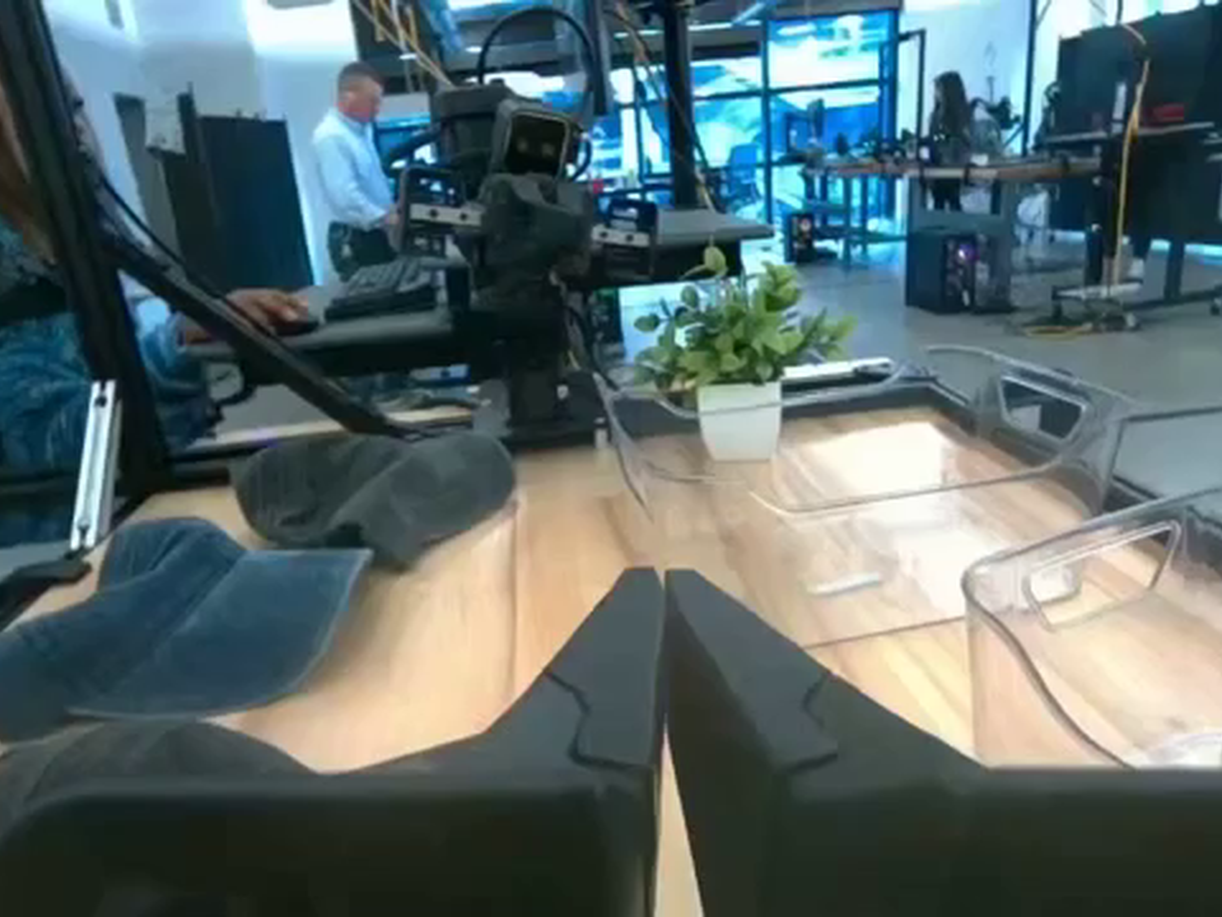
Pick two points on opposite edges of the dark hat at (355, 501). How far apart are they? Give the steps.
Real size ≈ 19.6 cm
Endpoints: (240, 504), (508, 499)
Size in the image = sqrt((508 - 240)^2 + (504 - 499)^2) = 268 px
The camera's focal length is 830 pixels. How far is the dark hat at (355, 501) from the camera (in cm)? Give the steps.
Distance from the camera = focal length * real size / size in the image = 830 * 19.6 / 268 = 60.7 cm
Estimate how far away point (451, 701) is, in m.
0.41
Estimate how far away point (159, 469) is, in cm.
74.8
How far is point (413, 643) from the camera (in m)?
0.47
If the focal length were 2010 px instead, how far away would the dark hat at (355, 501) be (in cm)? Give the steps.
Distance from the camera = focal length * real size / size in the image = 2010 * 19.6 / 268 = 147.0 cm
